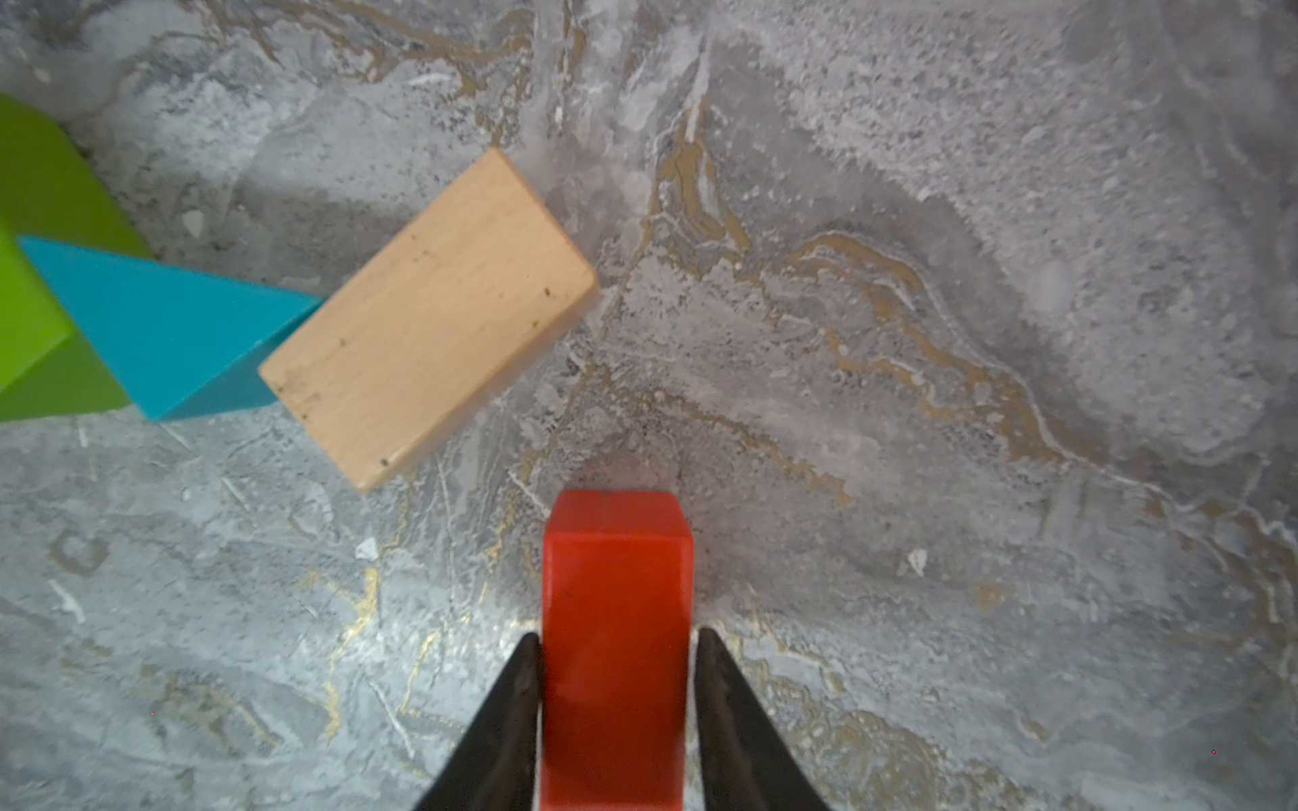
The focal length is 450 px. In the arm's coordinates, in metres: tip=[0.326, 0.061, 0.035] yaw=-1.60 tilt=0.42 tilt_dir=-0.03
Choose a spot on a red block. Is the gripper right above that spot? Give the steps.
Red block: at (619, 542)
Where the gripper would land: (625, 658)
Error right in the picture: about -0.001 m
Error up in the picture: about 0.028 m
Picture right, in the arm's axes = (cos(yaw), sin(yaw)) = (cos(-1.60), sin(-1.60)) = (-0.029, -1.000)
Picture up, in the arm's axes = (-sin(yaw), cos(yaw)) = (1.000, -0.029)
Move = error right * picture right + error up * picture up = -0.001 * (-0.029, -1.000) + 0.028 * (1.000, -0.029) = (0.028, 0.000) m
New position = tip + move = (0.326, 0.061) + (0.028, 0.000) = (0.354, 0.061) m
Length of the move = sqrt(0.028^2 + 0.000^2) = 0.028 m
Lined up (within 0.02 m)? 0.028 >= 0.02, so no
